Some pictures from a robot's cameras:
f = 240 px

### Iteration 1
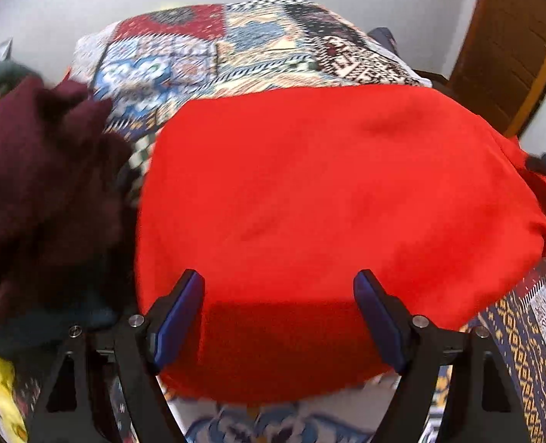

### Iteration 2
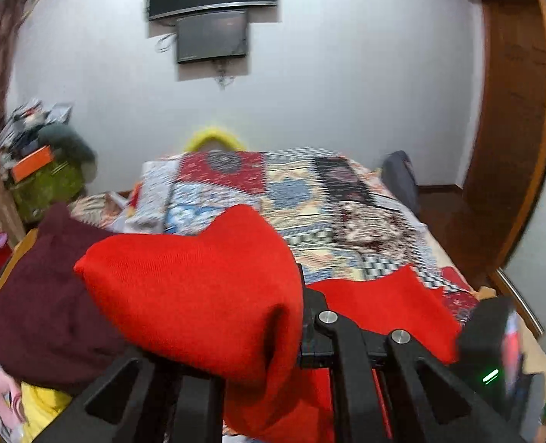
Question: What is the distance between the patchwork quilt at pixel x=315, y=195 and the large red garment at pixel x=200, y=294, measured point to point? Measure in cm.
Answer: 55.0 cm

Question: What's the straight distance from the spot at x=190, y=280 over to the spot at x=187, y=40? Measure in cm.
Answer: 138.7 cm

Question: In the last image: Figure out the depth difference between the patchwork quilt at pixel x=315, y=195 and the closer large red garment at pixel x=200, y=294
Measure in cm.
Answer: 52.8 cm

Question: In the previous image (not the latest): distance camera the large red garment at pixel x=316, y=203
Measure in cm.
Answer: 13.2 cm

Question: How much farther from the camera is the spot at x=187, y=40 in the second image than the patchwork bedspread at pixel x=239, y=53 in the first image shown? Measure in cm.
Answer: 57.3 cm

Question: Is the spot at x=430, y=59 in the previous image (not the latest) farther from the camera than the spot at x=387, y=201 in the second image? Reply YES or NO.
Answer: YES

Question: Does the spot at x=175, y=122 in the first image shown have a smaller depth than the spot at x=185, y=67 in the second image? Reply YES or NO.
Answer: YES

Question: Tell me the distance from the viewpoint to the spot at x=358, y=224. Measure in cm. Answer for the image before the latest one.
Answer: 12.4 cm

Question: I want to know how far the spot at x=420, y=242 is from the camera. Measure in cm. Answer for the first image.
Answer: 11.3 cm

